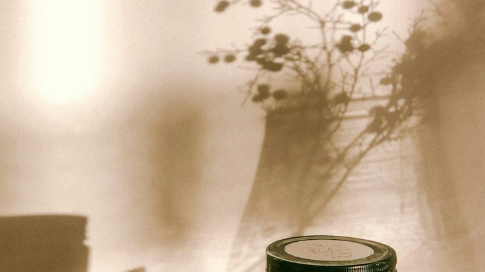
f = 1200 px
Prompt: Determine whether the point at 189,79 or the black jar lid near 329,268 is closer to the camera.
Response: the black jar lid near 329,268

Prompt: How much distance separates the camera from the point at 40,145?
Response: 88.1 centimeters

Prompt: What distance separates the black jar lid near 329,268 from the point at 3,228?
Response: 35.4 centimeters

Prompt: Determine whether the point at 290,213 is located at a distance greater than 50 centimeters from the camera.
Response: yes

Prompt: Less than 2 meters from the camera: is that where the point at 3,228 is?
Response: yes

